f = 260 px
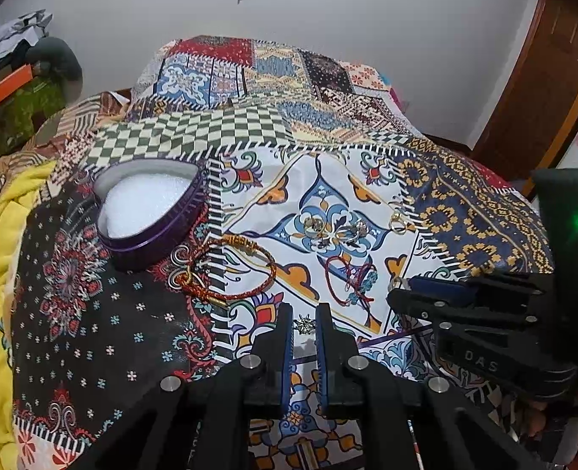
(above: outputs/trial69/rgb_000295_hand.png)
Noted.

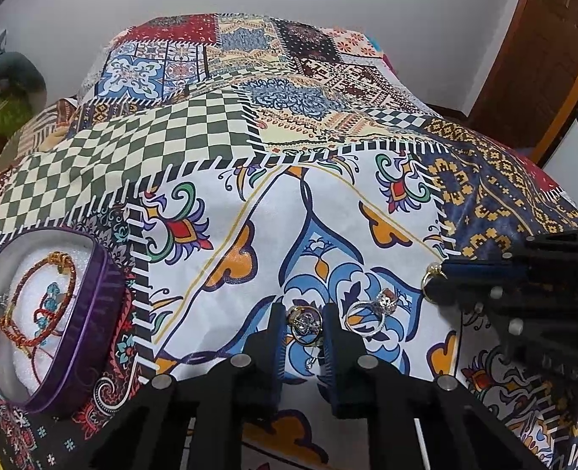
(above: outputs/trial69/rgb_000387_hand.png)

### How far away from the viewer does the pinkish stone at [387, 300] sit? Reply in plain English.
Roughly 13.4 cm.

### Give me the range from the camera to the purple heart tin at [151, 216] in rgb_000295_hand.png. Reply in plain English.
The depth is 17.5 cm.

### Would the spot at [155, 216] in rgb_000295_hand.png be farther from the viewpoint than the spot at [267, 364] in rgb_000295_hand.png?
Yes

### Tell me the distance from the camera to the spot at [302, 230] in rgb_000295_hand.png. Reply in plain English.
Roughly 22.5 cm.

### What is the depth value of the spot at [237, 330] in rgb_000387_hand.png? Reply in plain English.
That's 11.6 cm.

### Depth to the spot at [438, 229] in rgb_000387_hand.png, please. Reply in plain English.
It's roughly 16.1 cm from the lens.

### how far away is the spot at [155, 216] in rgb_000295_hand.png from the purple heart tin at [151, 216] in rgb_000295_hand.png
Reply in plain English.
Approximately 0.4 cm.

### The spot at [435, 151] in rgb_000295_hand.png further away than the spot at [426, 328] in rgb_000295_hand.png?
Yes

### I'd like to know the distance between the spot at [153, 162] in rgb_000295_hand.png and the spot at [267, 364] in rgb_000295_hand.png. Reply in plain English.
Best guess: 20.5 cm.

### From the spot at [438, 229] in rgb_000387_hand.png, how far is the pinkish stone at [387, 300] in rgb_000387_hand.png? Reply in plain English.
Best guess: 7.0 cm.

